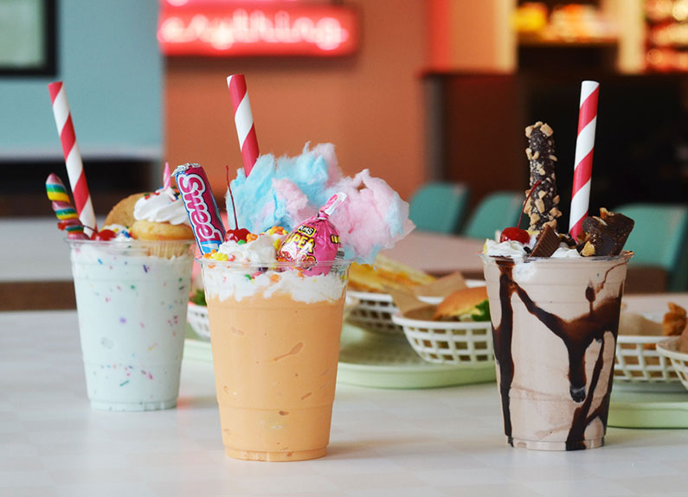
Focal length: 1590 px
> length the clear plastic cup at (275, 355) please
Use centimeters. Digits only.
12.5
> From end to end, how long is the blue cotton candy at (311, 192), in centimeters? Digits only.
12.2
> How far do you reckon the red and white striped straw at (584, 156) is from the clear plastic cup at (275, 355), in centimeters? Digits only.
24.6
